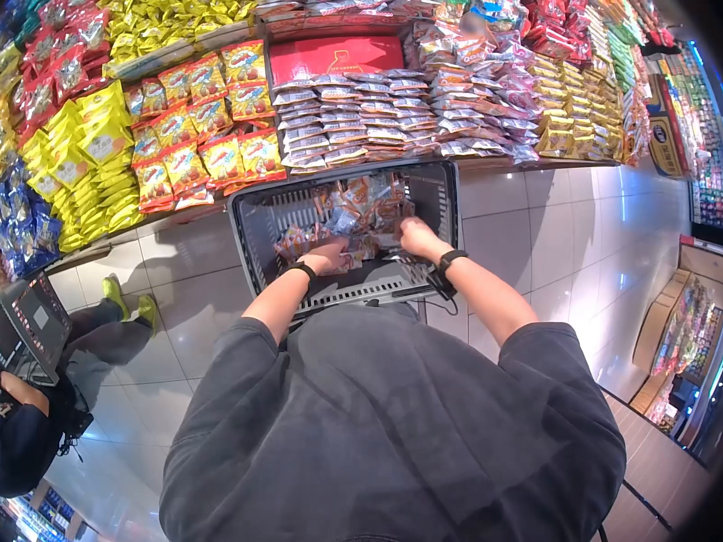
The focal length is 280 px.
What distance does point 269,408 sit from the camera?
26.5 centimetres

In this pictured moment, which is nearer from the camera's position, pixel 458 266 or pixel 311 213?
pixel 458 266

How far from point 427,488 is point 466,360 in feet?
0.61

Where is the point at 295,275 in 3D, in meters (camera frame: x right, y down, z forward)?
(-0.122, 0.009, 0.504)

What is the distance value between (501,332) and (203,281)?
1397mm

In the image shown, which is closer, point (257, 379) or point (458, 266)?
point (257, 379)

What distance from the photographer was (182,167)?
0.40 meters

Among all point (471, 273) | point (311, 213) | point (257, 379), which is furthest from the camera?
point (311, 213)

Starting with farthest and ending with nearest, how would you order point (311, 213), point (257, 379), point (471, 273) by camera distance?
1. point (311, 213)
2. point (471, 273)
3. point (257, 379)

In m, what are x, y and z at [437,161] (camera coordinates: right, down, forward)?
(0.164, -0.229, 0.542)

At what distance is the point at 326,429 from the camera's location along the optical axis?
216 millimetres

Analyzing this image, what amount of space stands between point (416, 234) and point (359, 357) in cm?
32.9

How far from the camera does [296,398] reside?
0.863 ft

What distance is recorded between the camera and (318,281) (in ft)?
2.47

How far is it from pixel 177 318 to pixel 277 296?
122.0 centimetres

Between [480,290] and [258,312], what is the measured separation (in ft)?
1.15

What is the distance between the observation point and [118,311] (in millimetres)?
1067

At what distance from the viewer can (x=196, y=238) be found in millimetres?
1197

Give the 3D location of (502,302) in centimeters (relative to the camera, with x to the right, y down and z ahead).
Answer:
(21.7, 4.8, 38.7)

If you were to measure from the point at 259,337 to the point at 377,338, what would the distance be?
0.528ft

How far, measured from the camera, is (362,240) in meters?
0.78

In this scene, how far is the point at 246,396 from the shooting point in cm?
25.5
